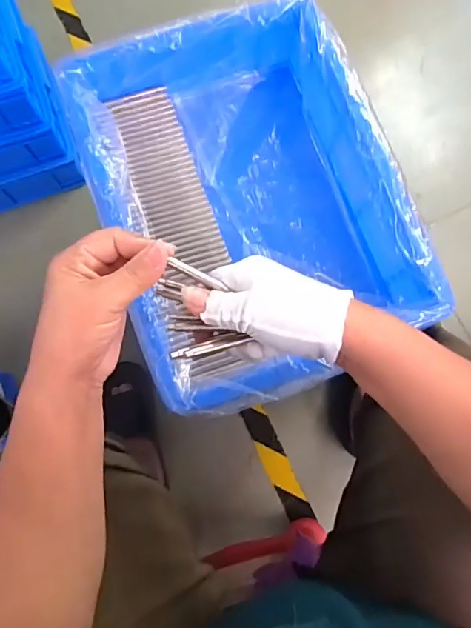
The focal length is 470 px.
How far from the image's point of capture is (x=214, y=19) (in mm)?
512

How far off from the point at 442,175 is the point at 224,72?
0.547 meters

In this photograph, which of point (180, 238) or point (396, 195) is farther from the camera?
point (180, 238)

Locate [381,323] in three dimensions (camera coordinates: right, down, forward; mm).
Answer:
(103, 6, 331)

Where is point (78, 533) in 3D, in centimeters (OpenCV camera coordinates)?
(-10.8, 15.1, 33.4)

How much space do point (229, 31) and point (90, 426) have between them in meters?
0.462

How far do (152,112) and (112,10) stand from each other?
0.640 m

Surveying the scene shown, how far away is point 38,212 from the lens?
2.967 feet

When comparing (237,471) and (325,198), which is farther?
(237,471)

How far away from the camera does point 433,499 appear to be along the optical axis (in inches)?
16.88

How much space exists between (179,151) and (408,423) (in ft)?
1.294

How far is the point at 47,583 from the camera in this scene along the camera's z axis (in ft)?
1.040

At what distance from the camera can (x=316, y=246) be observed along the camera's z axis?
575mm

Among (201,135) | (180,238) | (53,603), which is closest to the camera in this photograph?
(53,603)

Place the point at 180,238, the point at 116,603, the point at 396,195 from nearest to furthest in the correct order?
the point at 116,603 → the point at 396,195 → the point at 180,238

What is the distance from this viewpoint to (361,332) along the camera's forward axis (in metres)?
0.326

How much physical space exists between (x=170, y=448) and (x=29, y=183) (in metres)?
0.544

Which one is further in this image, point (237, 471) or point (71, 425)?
point (237, 471)

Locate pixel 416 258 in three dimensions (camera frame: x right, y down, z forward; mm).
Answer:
(183, -57, 473)

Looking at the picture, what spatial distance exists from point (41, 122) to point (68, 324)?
0.542 m

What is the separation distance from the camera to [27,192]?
87.0cm

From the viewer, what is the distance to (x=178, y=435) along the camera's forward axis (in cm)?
81.3

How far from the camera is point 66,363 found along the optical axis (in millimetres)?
306
